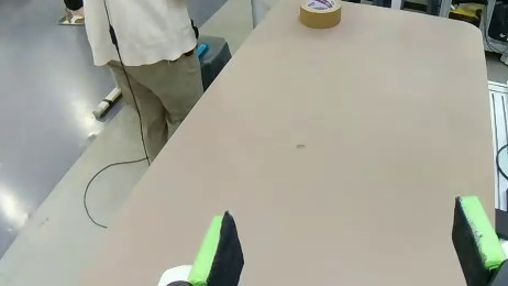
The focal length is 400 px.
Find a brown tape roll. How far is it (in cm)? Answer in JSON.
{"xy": [319, 11], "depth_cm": 100.3}
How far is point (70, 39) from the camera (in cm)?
276.5
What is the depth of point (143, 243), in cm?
55.2
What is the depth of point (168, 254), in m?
0.542
